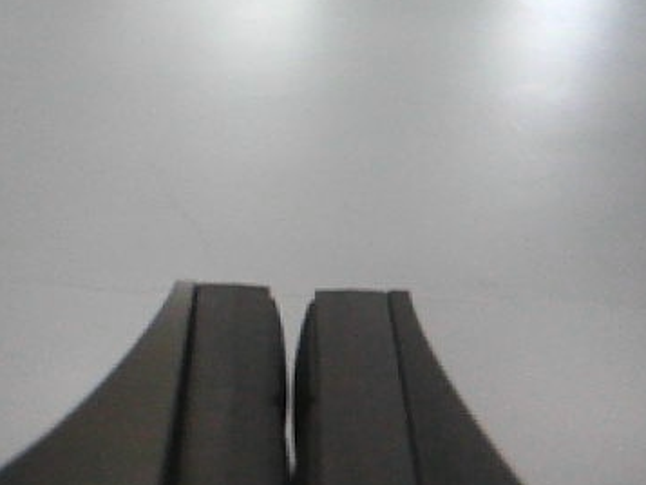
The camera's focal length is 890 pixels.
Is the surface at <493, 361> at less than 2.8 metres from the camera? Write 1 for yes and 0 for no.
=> 1
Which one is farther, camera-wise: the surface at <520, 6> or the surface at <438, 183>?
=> the surface at <520, 6>
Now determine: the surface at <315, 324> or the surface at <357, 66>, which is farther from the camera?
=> the surface at <357, 66>
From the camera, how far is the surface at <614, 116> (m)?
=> 1.88 metres
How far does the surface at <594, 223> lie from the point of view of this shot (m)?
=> 1.72 metres
